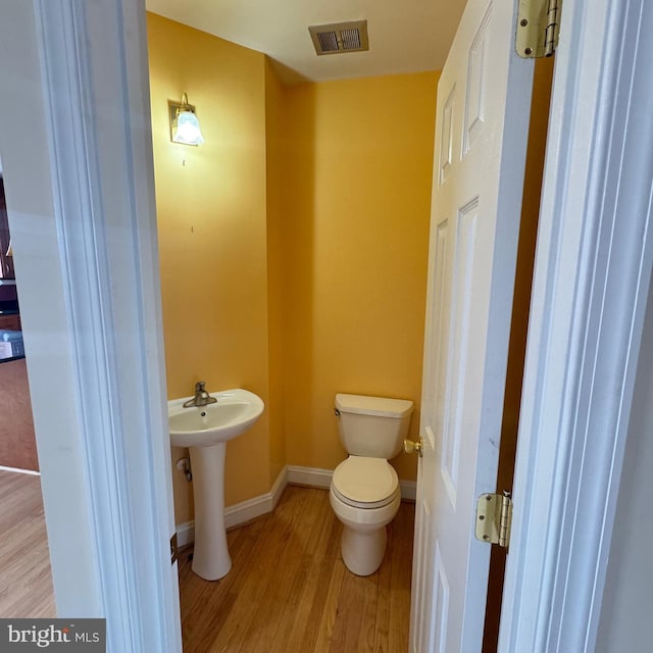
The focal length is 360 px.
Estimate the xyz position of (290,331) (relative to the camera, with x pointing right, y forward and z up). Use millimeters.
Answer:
(-232, 2303, -29)

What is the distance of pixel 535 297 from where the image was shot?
513 millimetres

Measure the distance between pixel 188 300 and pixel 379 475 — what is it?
4.26 ft

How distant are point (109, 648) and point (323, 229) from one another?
1937 millimetres

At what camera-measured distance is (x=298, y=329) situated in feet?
7.50

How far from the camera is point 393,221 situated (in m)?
2.07

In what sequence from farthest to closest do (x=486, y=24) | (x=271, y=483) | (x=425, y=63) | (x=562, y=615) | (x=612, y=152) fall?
(x=271, y=483), (x=425, y=63), (x=486, y=24), (x=562, y=615), (x=612, y=152)

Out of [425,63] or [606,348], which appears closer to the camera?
[606,348]

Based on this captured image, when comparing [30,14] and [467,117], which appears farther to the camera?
[467,117]

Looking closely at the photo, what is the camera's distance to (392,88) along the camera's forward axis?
6.44 feet

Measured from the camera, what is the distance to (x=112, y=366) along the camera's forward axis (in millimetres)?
589

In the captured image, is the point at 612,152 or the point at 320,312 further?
the point at 320,312

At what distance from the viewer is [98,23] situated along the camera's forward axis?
52cm

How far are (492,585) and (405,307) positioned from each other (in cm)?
150

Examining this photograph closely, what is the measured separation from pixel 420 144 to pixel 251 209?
1.00 meters

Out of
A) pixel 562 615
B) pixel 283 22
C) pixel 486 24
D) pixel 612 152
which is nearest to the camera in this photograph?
pixel 612 152

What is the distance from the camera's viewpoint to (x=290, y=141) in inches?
83.1

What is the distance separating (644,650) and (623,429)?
376mm

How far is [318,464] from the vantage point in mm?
2422

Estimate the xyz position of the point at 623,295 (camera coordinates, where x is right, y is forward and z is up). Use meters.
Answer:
(0.35, 0.43, 0.04)

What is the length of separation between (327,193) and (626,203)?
6.09 feet

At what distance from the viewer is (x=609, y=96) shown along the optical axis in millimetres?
396

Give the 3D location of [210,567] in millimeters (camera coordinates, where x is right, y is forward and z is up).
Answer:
(-553, 1712, -1151)
